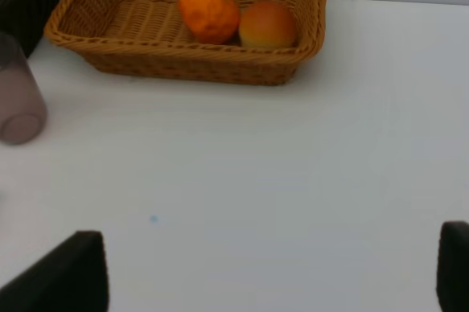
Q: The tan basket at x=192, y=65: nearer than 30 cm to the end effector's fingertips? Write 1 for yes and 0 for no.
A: 0
